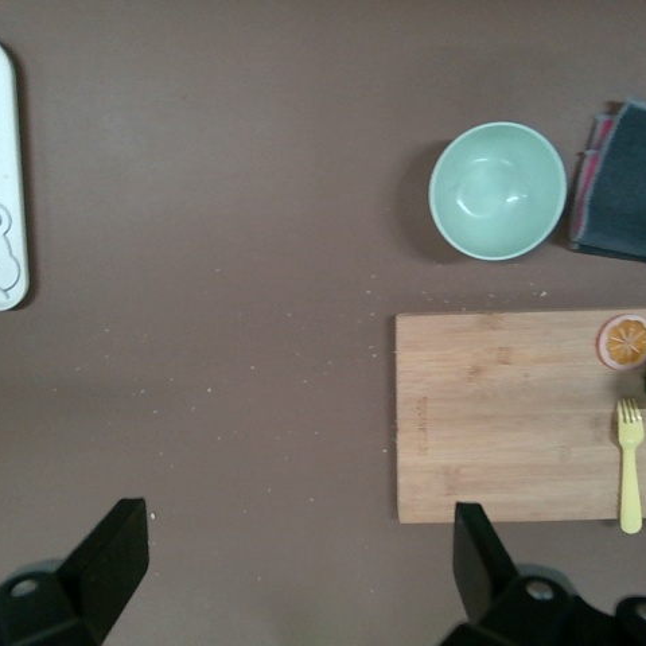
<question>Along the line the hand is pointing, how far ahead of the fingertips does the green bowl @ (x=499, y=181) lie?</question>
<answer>About 34.7 cm.</answer>
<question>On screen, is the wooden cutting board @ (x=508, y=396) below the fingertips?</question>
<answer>No.</answer>
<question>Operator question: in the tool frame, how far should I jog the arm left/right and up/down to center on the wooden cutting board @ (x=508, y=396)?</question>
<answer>Move the gripper 19.0 cm right and 5.8 cm down.</answer>
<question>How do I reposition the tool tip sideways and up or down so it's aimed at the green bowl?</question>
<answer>Adjust 16.6 cm right and 15.7 cm up.</answer>
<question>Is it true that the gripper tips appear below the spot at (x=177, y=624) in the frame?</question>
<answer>No.</answer>
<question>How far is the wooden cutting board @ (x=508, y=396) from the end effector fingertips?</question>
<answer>Around 42.2 cm, I'd say.</answer>
